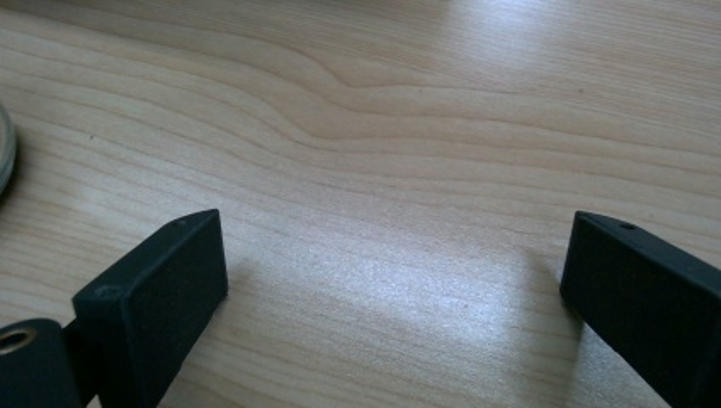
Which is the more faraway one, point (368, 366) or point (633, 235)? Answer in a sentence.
My answer is point (368, 366).
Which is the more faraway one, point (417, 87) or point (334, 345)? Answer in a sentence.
My answer is point (417, 87).
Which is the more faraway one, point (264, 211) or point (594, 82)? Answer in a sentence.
My answer is point (594, 82).
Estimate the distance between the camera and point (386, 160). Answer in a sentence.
The camera is 14.0 cm from point (386, 160).
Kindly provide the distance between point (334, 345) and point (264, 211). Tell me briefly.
approx 5.1 cm
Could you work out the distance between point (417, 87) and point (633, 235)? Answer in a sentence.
They're about 10.3 cm apart.
